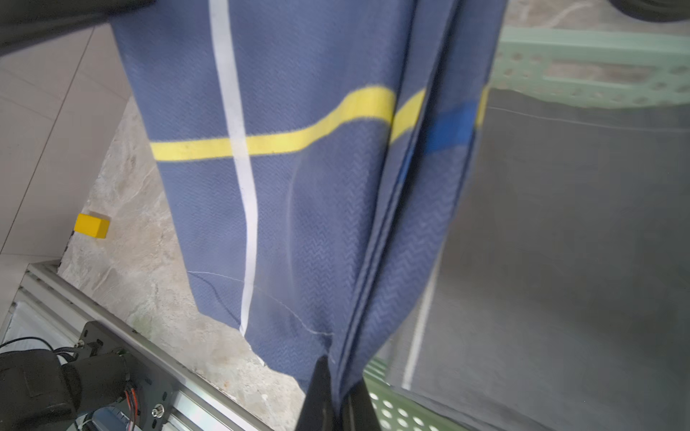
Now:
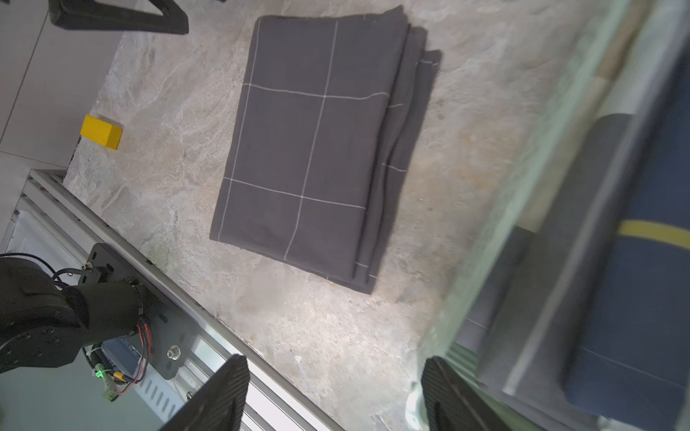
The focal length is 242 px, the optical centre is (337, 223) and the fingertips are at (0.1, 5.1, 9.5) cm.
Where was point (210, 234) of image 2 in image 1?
[185, 299]
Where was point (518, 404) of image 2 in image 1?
[415, 397]
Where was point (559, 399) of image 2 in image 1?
[441, 386]
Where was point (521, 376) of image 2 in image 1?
[411, 373]
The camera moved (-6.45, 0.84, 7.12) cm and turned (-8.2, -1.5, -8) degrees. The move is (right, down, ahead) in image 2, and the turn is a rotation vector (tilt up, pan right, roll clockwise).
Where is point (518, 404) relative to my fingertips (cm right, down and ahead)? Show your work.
Match in image 1: (415, 397)
Lens distortion: small
With the camera's turn undone = (415, 397) rotated by (8.2, 1.5, 8) degrees = (394, 359)
Parallax in x = 394 - 518 = -124 px
Pixels from centre = 394 - 337 = 57 px
Depth = (focal length × move right - pixels from centre × move ahead) / parallax = (242 × (-6.45) - 57 × 7.12) / (-124) = (-1560.9 - 405.84) / (-124) = -1966.74 / (-124) = 15.9 cm
Right of the camera ≈ 12.0 cm
Down from the camera ≈ 11.1 cm
From the fingertips = (right, down, depth) - fingertips = (12.0, 11.1, 15.9) - (0.1, 5.1, 9.5) = (11.9, 6.0, 6.4) cm
Between the fingers? no
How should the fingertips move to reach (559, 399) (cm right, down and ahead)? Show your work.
Match in image 1: (441, 386)
Lens distortion: small
With the camera's turn undone = (441, 386) rotated by (8.2, 1.5, 8) degrees = (420, 353)
Parallax in x = 420 - 559 = -139 px
Pixels from centre = 420 - 337 = 83 px
Depth = (focal length × move right - pixels from centre × move ahead) / parallax = (242 × (-6.45) - 83 × 7.12) / (-139) = (-1560.9 - 590.96) / (-139) = -2151.86 / (-139) = 15.5 cm
Right of the camera ≈ 14.4 cm
Down from the camera ≈ 10.5 cm
From the fingertips = (right, down, depth) - fingertips = (14.4, 10.5, 15.5) - (0.1, 5.1, 9.5) = (14.3, 5.4, 6.0) cm
Between the fingers? no
